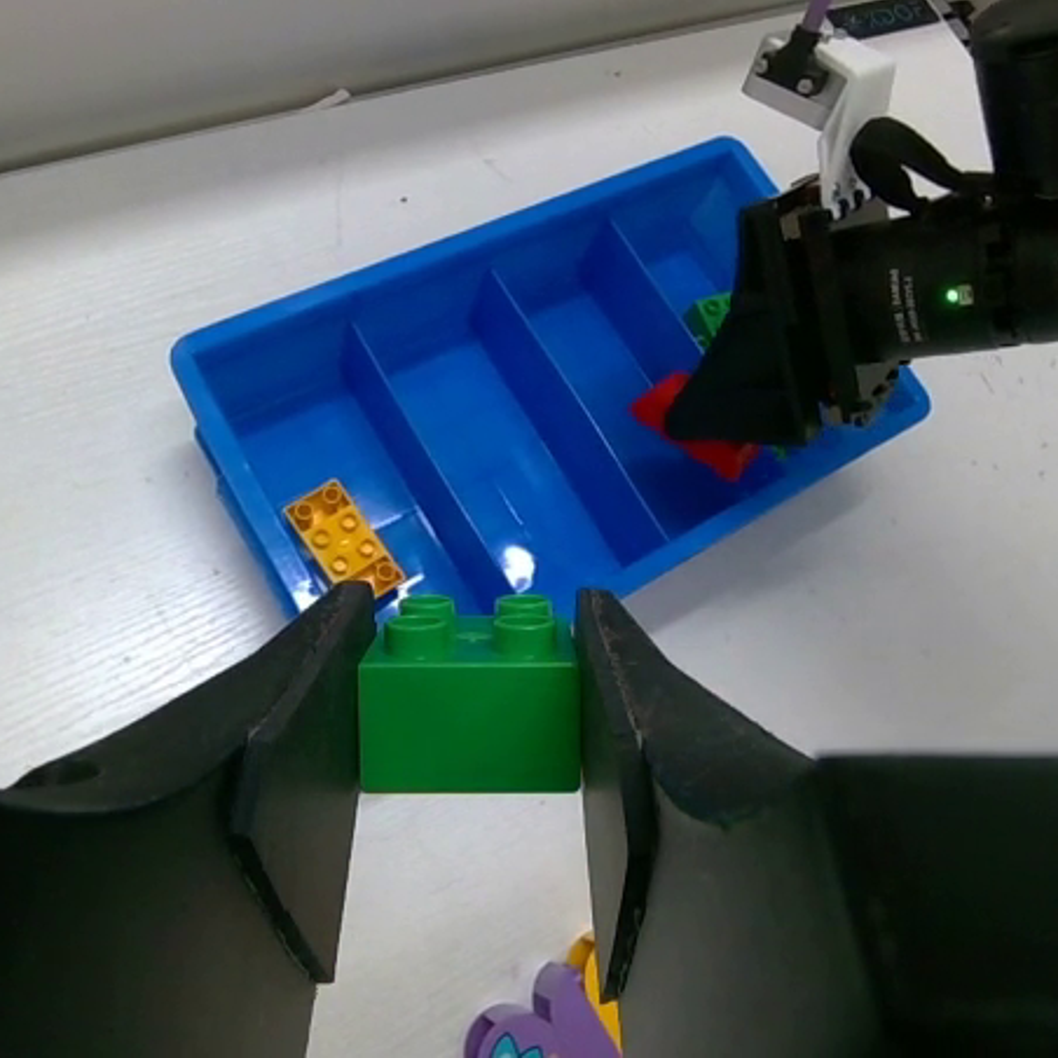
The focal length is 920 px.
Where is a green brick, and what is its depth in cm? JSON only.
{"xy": [469, 708], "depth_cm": 13.1}
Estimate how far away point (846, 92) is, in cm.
33.9
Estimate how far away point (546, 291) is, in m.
0.550
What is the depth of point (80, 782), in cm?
7.1
